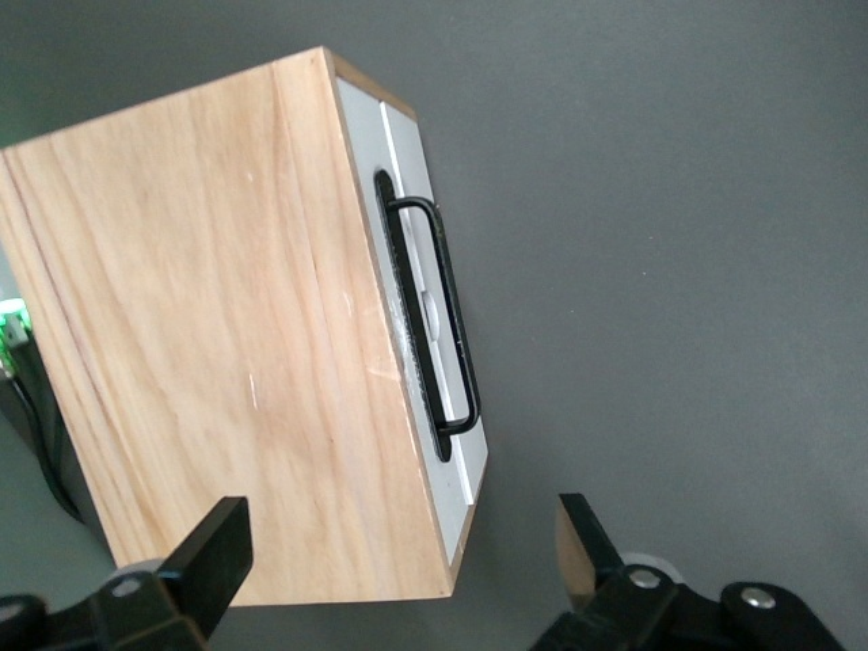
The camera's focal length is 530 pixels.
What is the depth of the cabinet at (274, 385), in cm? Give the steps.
True span ≈ 34.5 cm
Opposite edges: (181, 94), (344, 601)
Span in the image = √((344 − 181)² + (601 − 94)²) = 533 px
Distance from the camera = focal length × true span ÷ span in the image = 530 × 34.5 ÷ 533 = 34.3 cm
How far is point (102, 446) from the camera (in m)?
0.376
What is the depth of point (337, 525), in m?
0.351
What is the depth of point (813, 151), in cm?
43.0
